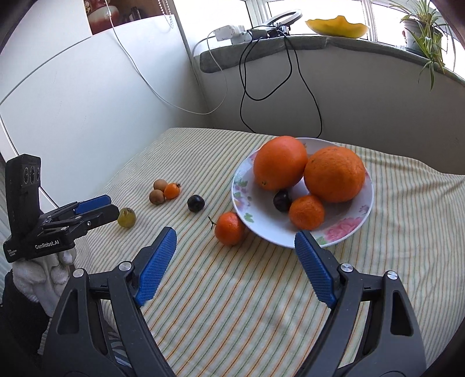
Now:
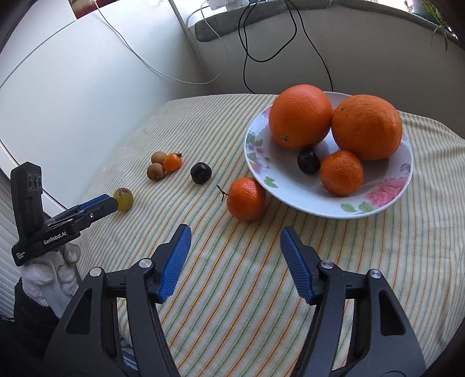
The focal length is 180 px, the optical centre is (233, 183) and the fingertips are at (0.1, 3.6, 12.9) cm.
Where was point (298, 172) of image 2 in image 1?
[273, 209]
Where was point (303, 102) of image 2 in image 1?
[280, 155]
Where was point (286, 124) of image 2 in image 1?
[265, 171]
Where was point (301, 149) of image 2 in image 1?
[277, 191]
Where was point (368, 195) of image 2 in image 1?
[327, 231]
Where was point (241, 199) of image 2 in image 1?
[225, 229]
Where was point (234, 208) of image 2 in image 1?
[220, 235]
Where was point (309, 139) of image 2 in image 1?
[284, 184]
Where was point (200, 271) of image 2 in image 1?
[190, 281]
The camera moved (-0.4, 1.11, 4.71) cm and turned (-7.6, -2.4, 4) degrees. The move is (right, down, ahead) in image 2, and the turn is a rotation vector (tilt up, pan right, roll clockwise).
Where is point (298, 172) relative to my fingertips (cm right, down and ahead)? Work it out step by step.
Match in image 1: (273, 209)
Lens distortion: small
Without the rotation = (273, 209) rotated by (7.6, 2.4, -4) degrees = (281, 182)
Parallax in x = 281 - 298 = -17 px
Pixels from centre = 281 - 233 = 48 px
Depth = (focal length · move right - pixels from centre · move ahead) / parallax = (180 · (-0.4) - 48 · 4.71) / (-17) = (-72 - 226.08) / (-17) = -298.08 / (-17) = 17.5 cm
Right of the camera ≈ 6.6 cm
Down from the camera ≈ -1.2 cm
From the fingertips = (right, down, depth) - fingertips = (6.6, -1.2, 17.5) - (0.1, 3.6, 12.9) = (6.5, -4.8, 4.6) cm
Is that point where the fingertips would close? no
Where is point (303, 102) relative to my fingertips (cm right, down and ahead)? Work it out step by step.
Match in image 1: (280, 155)
Lens distortion: too large to triangulate
Estimated depth ≈ 14.0 cm
Right of the camera ≈ 6.3 cm
Down from the camera ≈ -7.3 cm
From the fingertips = (right, down, depth) - fingertips = (6.3, -7.3, 14.0) - (0.1, 3.6, 12.9) = (6.2, -10.9, 1.1) cm
Is that point where the fingertips would close? no
